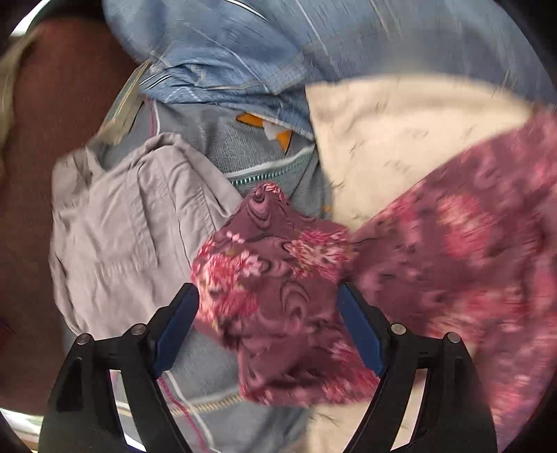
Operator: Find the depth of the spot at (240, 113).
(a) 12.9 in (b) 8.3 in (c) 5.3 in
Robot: b
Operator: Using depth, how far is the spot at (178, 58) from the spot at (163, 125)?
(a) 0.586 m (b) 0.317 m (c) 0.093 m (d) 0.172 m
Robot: c
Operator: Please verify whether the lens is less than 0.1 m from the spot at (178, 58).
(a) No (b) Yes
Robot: a
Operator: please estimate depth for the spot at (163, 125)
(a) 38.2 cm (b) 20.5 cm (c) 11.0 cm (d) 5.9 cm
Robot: b
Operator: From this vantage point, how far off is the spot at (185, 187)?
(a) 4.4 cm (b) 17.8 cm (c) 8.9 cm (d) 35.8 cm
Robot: b
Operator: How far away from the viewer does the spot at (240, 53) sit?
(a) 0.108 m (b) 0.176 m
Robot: b
